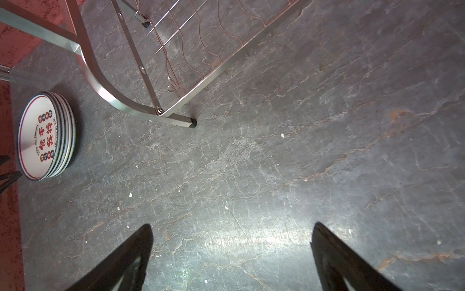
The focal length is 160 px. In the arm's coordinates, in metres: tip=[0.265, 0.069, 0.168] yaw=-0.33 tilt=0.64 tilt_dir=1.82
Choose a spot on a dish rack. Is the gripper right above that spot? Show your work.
Dish rack: pixel (71, 39)
Going straight down, the gripper lands at: (270, 185)
Offset right in the image ≈ -0.166 m
Offset up in the image ≈ 0.147 m
Image right, in the arm's axes = (cos(yaw), sin(yaw)) = (cos(-0.33), sin(-0.33)) = (0.946, -0.324)
Image up, in the arm's axes = (-sin(yaw), cos(yaw)) = (0.324, 0.946)
Move = offset right · image right + offset up · image up = -0.166 · (0.946, -0.324) + 0.147 · (0.324, 0.946) = (-0.109, 0.193) m
Target = tip + move = (0.265, 0.069) + (-0.109, 0.193) = (0.156, 0.262) m
Length of the move = √((-0.109)² + 0.193²) = 0.222 m
Lined up (within 0.02 m)? 0.222 ≥ 0.02, so no
